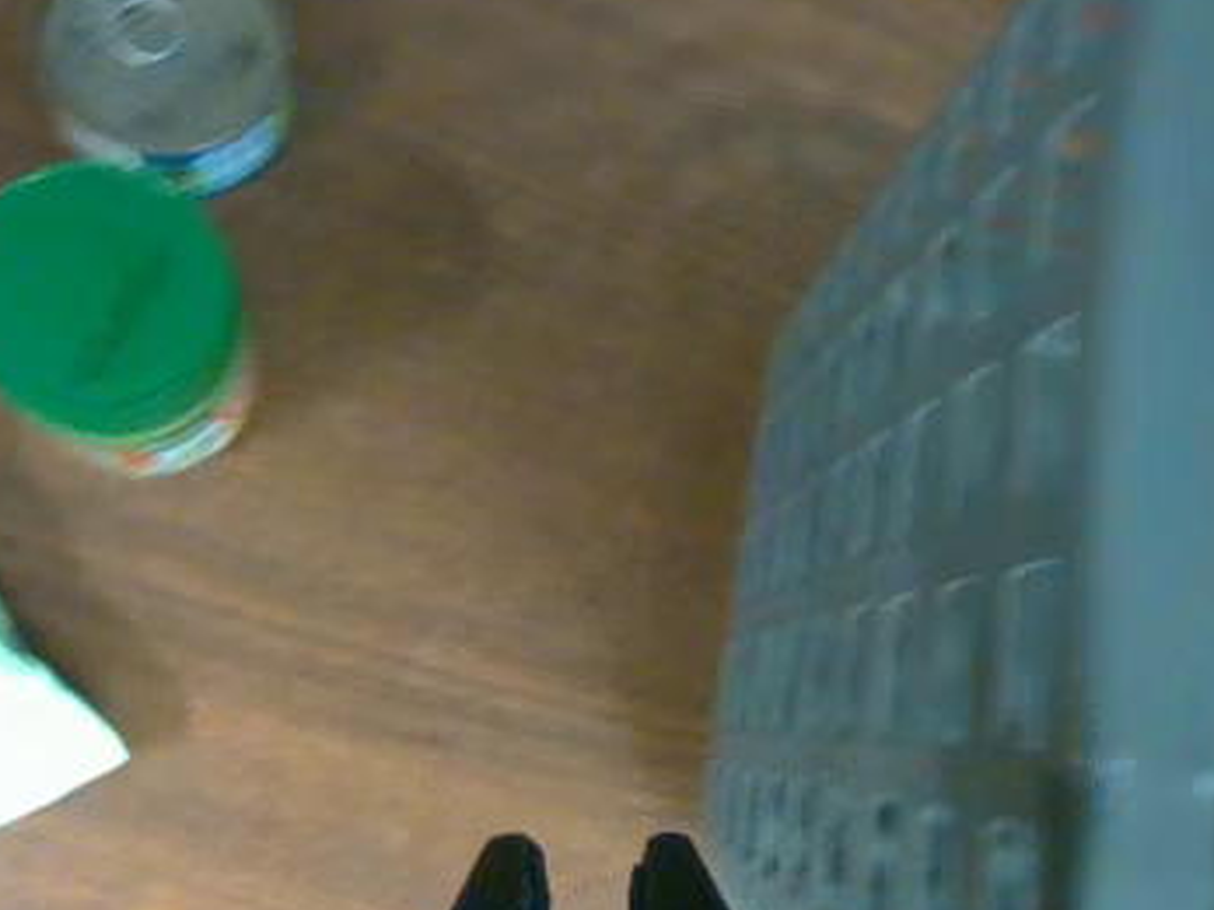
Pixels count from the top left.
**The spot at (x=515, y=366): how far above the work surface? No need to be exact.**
0 inches

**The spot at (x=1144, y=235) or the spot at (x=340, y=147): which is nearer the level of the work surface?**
The spot at (x=340, y=147)

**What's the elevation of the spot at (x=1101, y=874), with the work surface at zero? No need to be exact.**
11 inches

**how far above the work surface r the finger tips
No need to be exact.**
11 inches

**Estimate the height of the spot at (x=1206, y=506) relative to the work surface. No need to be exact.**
11 inches

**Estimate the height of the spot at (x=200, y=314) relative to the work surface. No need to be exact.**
3 inches

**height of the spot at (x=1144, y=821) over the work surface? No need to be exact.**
11 inches

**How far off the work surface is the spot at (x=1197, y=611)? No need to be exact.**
11 inches

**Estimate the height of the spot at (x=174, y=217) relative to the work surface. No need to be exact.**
3 inches

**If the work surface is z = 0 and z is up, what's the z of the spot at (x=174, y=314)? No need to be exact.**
3 inches

